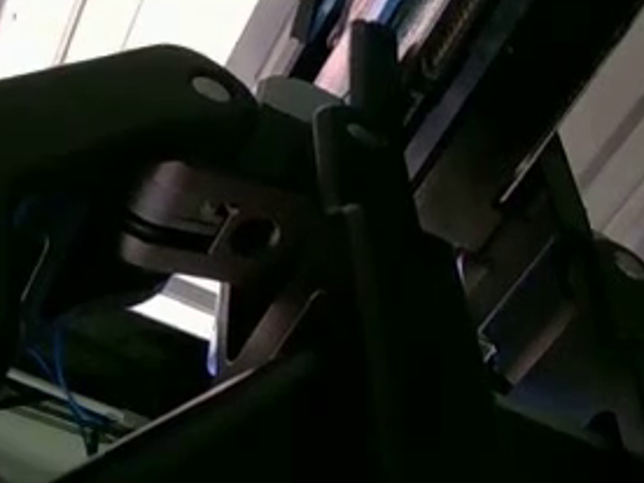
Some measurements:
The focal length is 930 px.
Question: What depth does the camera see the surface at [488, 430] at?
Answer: 8 cm.

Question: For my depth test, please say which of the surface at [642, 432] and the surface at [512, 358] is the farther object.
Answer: The surface at [512, 358].

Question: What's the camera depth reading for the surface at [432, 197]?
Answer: 14 cm.

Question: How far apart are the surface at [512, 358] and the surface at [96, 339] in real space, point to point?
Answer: 132 cm.

